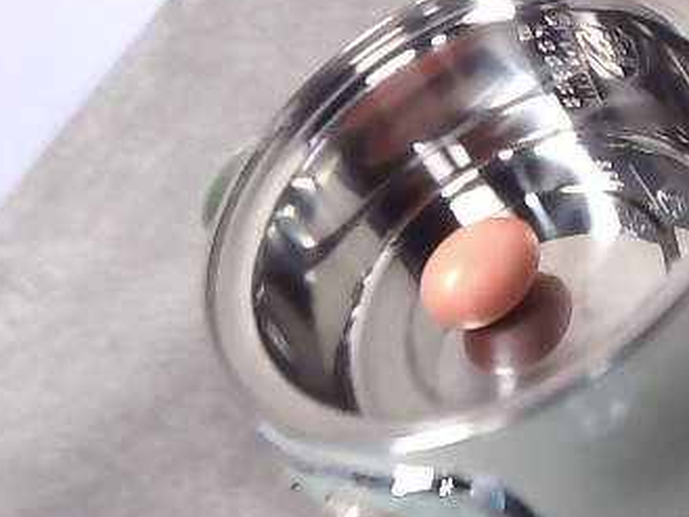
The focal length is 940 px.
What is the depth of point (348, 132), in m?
0.446
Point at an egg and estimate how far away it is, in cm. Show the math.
Position in the image: (480, 271)
Edges: (435, 317), (527, 225)
Size in pixels = √((527 - 435)² + (317 - 225)²) = 130 px
True size ≈ 5.6 cm
Distance from the camera = focal length · true size / size in pixels = 940 · 5.6 / 130 = 40.5 cm
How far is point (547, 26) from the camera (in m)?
0.407
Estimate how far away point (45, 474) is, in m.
0.608
